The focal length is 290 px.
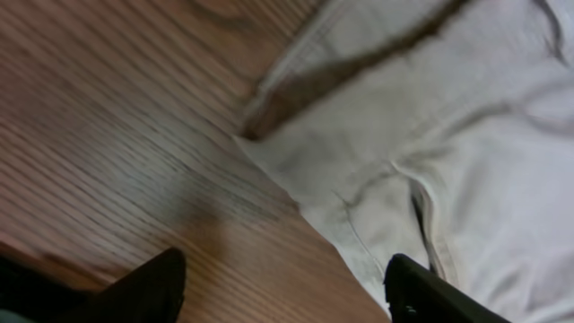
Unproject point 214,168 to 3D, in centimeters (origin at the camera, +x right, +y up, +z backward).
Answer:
(-4.1, -0.3, -16.3)

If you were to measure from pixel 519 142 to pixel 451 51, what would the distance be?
0.232 feet

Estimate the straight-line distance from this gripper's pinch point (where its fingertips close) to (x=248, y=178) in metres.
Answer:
0.079

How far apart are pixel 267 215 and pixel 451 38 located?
13.7 cm

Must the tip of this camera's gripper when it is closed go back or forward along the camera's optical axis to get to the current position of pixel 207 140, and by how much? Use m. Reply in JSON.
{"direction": "forward", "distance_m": 0.061}

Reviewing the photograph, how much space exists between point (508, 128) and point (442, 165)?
47 mm

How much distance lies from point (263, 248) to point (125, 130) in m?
0.106

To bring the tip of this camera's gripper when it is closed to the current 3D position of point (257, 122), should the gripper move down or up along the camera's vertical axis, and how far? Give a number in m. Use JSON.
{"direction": "up", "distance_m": 0.055}

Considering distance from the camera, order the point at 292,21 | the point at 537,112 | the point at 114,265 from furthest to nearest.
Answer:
1. the point at 114,265
2. the point at 537,112
3. the point at 292,21

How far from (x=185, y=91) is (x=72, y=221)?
4.24 inches

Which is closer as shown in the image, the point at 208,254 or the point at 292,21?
the point at 292,21

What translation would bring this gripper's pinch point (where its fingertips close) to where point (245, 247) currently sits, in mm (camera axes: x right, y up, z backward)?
(-26, -20, -91)

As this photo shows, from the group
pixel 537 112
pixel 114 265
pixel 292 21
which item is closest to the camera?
pixel 292 21

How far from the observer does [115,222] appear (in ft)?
0.571

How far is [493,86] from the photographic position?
0.497 ft

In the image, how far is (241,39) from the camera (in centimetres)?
13.8

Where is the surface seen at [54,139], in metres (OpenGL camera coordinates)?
(-0.123, 0.012, -0.152)

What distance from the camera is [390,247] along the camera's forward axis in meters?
0.155

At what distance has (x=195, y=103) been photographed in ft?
0.487

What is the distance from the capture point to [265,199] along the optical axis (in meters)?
0.173

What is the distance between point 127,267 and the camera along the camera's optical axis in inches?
7.39

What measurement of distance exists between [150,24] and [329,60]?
86mm

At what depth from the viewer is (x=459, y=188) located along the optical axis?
0.158m

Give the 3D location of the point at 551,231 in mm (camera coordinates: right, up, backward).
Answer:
(172, -46, -189)

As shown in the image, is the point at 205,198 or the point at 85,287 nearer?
the point at 205,198

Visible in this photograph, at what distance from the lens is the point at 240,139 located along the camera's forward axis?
15.7 centimetres

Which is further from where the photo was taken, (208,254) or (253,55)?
(208,254)
